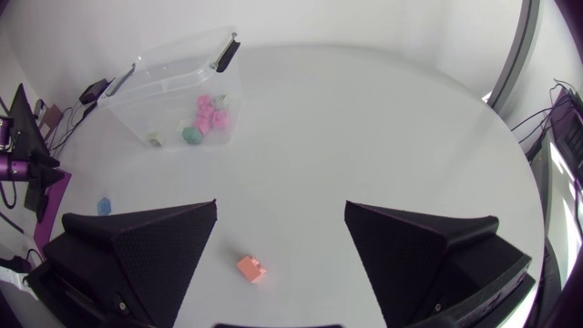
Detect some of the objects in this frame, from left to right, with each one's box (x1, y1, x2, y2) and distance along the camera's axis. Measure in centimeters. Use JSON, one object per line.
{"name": "clear plastic bin", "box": [98, 27, 242, 149], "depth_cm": 26.6}
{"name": "white toy piece", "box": [147, 131, 164, 147], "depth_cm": 39.5}
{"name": "teal green toy piece", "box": [182, 127, 203, 145], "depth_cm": 37.7}
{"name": "pink toy block", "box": [193, 118, 210, 135], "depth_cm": 35.0}
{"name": "pink toy block", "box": [197, 105, 214, 119], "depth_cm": 32.0}
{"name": "pink toy block", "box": [211, 110, 229, 129], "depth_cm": 35.1}
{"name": "white toy piece", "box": [211, 95, 232, 110], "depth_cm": 32.6}
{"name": "pink toy block", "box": [237, 256, 267, 283], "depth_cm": 23.0}

